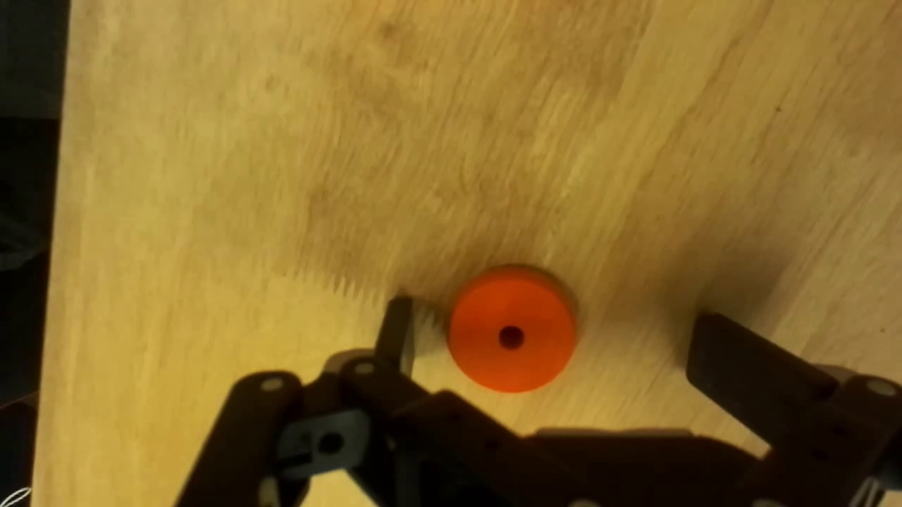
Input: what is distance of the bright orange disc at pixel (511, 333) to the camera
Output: Roughly 5.8 inches.
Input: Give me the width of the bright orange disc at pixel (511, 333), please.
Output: Probably around 1.4 inches.
